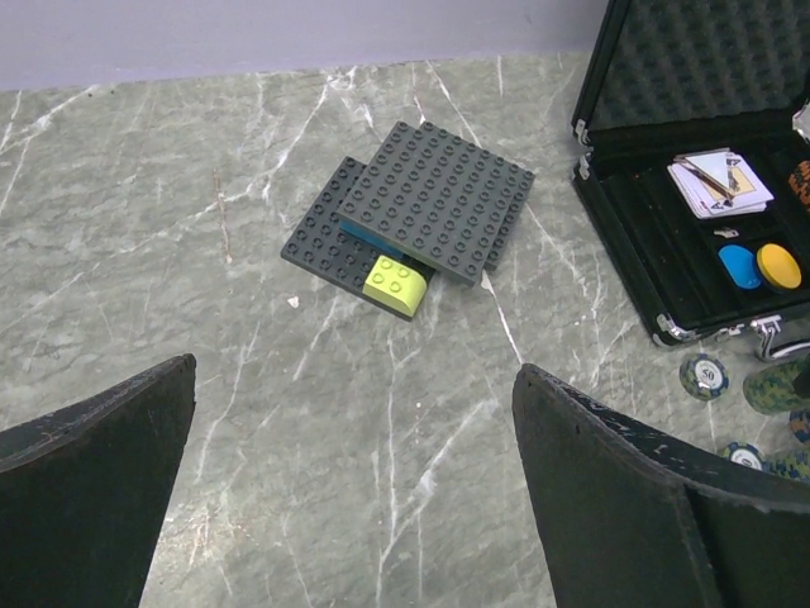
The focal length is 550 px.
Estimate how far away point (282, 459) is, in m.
0.411
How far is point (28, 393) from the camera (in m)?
0.403
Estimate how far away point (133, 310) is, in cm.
44.3
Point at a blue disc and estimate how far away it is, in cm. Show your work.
Pixel: (739, 260)
Endpoints: (730, 244), (754, 287)
Span in the image = sqrt((754 - 730)^2 + (287 - 244)^2) = 49 px
Actual span ≈ 4.9 cm
Depth = focal length * actual span / span in the image = 550 * 4.9 / 49 = 55.0 cm
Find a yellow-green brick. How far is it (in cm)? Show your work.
Pixel: (396, 285)
Endpoints: (369, 272), (421, 298)
Span in the image = sqrt((421 - 369)^2 + (298 - 272)^2) = 58 px
Actual span ≈ 5.0 cm
Depth = focal length * actual span / span in the image = 550 * 5.0 / 58 = 47.4 cm
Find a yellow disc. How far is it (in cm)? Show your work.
Pixel: (780, 269)
Endpoints: (760, 248), (797, 286)
Span in the image = sqrt((797 - 760)^2 + (286 - 248)^2) = 53 px
Actual span ≈ 5.1 cm
Depth = focal length * actual span / span in the image = 550 * 5.1 / 53 = 52.9 cm
